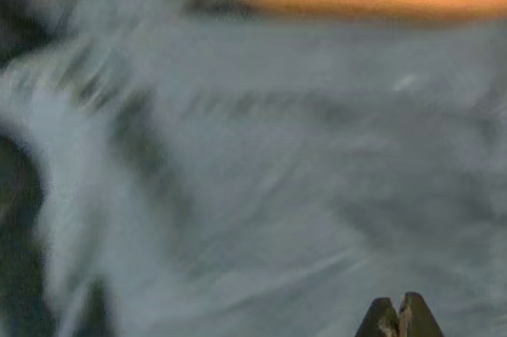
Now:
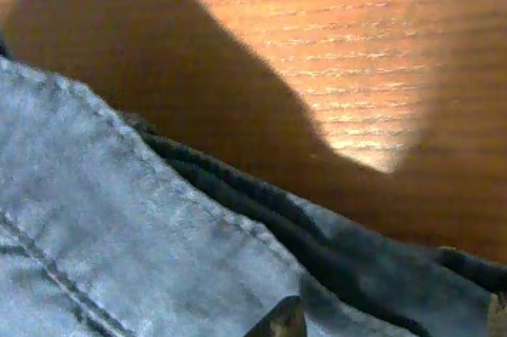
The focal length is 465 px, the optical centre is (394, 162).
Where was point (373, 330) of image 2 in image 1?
out of view
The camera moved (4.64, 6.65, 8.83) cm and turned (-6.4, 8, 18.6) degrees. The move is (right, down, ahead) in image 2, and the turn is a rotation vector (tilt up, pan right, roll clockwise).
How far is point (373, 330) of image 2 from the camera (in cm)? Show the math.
Same point in image 1: out of view, so can't triangulate
Estimated depth ≈ 10.6 cm
